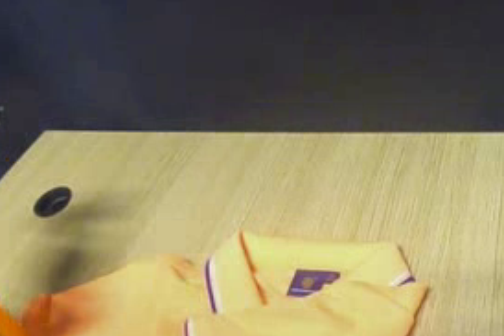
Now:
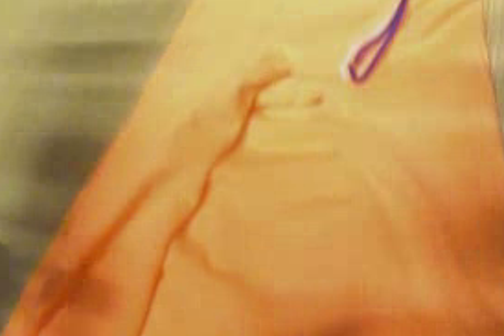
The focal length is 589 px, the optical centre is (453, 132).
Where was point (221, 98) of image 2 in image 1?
out of view
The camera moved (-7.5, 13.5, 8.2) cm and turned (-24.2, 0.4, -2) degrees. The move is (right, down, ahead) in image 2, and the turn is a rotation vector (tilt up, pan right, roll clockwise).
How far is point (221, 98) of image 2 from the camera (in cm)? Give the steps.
Match in image 1: out of view, so can't triangulate
Depth ≈ 28.2 cm
